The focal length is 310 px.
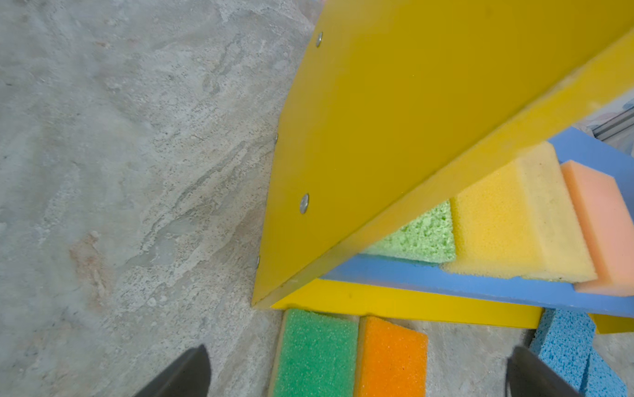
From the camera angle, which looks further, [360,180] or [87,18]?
[87,18]

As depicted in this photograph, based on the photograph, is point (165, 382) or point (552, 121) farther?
point (165, 382)

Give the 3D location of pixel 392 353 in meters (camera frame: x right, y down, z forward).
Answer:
(0.073, 0.135, 0.288)

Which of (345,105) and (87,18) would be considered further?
(87,18)

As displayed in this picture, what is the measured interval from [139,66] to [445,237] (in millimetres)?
327

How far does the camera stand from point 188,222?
0.953 feet

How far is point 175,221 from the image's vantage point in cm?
28.8

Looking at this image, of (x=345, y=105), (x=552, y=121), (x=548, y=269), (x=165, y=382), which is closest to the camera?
(x=552, y=121)

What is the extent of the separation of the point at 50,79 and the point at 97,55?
0.141 feet

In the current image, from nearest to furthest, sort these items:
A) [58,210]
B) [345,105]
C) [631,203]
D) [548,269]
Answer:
1. [345,105]
2. [548,269]
3. [58,210]
4. [631,203]

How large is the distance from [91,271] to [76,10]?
0.241 m

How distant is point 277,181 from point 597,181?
28.8cm

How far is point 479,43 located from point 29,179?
0.321 m

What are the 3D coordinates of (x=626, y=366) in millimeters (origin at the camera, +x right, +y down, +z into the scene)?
(478, 241, 424)

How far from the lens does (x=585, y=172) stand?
0.244m

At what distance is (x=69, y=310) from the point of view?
24.4cm

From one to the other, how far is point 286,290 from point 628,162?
46.8cm

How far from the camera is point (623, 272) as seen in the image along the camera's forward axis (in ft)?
0.689

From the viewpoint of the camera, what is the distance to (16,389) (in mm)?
222

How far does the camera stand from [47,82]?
29.4cm

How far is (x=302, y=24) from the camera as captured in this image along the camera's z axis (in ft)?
1.435

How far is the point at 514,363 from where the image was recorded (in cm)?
8.4

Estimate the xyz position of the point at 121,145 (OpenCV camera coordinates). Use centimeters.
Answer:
(-16.8, -4.5, 29.6)
